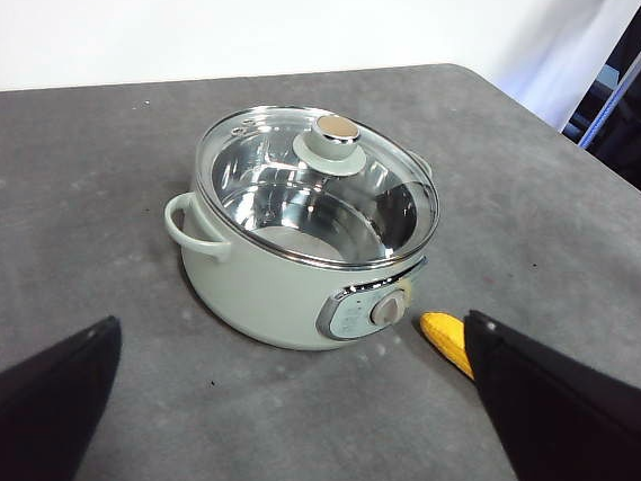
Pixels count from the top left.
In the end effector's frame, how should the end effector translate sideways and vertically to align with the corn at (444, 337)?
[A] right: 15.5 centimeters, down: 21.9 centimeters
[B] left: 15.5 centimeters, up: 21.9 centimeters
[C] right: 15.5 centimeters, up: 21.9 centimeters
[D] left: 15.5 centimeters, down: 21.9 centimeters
[A]
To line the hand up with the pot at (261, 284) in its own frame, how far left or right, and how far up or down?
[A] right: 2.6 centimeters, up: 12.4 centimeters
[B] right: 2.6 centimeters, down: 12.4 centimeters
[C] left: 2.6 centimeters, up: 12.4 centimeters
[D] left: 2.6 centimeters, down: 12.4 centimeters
[D]
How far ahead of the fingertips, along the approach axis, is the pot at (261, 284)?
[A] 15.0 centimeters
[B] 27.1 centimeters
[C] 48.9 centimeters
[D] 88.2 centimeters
[B]
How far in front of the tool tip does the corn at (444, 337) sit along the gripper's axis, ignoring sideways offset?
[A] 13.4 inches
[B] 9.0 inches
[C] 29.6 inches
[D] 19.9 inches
[A]
